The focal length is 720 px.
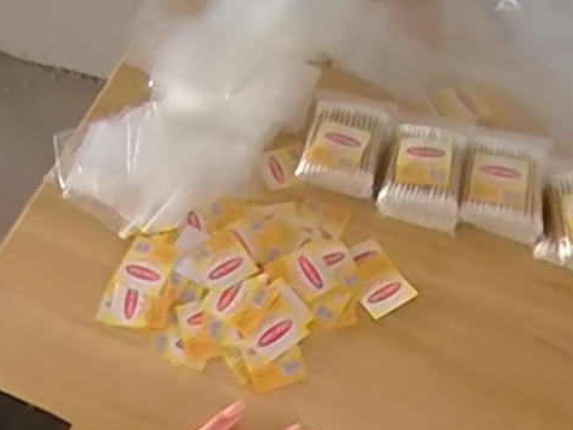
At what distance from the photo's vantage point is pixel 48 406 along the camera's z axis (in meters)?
0.491

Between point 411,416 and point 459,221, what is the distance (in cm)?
15.3

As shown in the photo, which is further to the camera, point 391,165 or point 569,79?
point 569,79

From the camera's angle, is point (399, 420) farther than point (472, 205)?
No

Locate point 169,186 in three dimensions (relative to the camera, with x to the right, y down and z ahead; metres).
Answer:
(-0.093, -0.022, 0.569)

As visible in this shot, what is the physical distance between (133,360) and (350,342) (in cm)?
15.3

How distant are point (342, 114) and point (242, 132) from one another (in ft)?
0.276

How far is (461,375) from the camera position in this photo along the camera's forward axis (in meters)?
0.514

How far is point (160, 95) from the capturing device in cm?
61.3

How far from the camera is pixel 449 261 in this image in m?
0.557

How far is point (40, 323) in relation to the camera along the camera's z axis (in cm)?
51.5

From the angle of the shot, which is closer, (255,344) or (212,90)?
(255,344)

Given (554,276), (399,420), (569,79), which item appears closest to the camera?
(399,420)

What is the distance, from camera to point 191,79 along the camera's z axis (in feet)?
2.010

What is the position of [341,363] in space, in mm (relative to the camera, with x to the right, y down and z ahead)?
(37, 102, 513)

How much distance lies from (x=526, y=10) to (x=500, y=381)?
32.5 cm

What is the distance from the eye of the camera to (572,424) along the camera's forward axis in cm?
50.1

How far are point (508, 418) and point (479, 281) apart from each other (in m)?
0.097

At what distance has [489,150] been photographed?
576 millimetres

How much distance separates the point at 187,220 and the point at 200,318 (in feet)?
0.269

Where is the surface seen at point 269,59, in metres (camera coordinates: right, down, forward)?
(-0.015, -0.137, 0.626)

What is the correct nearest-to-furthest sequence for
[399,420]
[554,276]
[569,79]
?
[399,420], [554,276], [569,79]

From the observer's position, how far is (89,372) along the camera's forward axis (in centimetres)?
50.2
